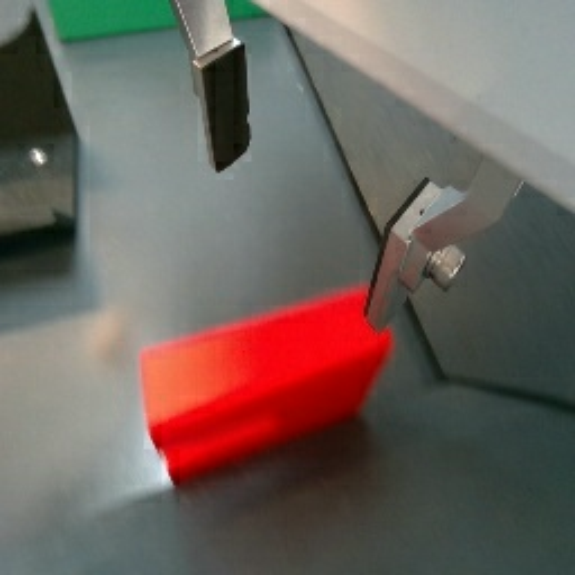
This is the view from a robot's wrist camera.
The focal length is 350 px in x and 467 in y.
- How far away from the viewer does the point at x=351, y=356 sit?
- I'd say 144 millimeters.
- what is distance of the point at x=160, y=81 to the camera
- About 325 millimeters.
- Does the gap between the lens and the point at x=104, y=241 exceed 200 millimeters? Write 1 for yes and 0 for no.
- 1
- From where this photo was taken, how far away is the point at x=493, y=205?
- Looks like 88 millimeters.
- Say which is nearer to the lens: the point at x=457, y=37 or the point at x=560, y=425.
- Looks like the point at x=457, y=37.
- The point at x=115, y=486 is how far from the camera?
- Looks like 173 millimeters.
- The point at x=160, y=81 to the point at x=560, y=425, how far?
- They're about 348 millimeters apart.
